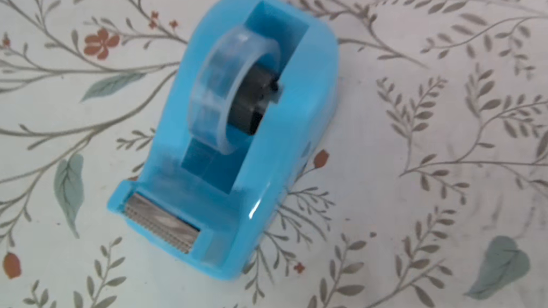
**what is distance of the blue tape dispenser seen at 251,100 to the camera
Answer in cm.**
12.4cm

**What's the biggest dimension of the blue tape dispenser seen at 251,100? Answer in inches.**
3.6in

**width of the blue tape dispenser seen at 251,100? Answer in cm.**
5.6cm

